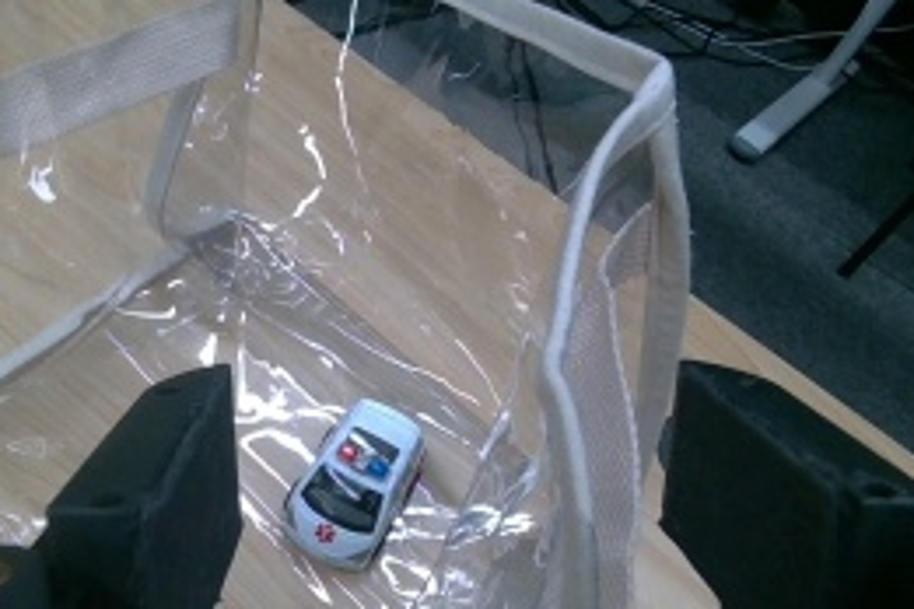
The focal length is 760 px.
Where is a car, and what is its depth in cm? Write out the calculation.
Location: (351, 481)
Edges: (316, 559), (392, 406)
Size in pixels = sqrt((392 - 316)^2 + (559 - 406)^2) = 171 px
Actual size: about 6.6 cm
Distance from the camera = focal length * actual size / size in pixels = 760 * 6.6 / 171 = 29.3 cm
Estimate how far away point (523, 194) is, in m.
0.433
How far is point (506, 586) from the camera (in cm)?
31.2
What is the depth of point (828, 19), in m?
1.811
